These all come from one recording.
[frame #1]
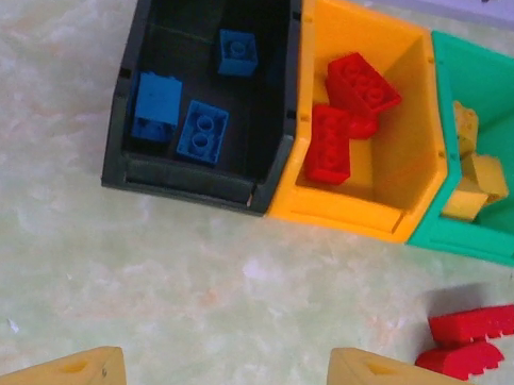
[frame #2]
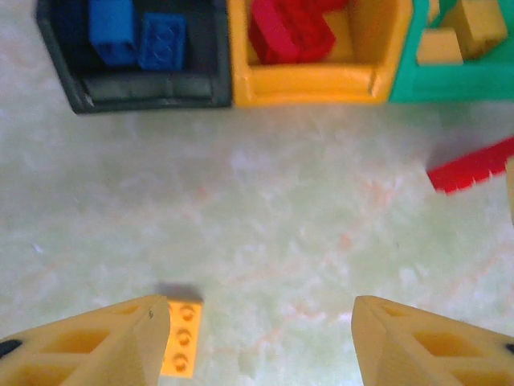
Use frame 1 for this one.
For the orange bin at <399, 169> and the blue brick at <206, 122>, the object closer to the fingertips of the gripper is the blue brick.
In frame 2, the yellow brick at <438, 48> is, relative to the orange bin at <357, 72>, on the right.
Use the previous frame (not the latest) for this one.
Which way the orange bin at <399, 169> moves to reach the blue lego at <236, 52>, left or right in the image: left.
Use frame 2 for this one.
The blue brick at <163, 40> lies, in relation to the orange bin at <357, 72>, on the left side of it in the image.
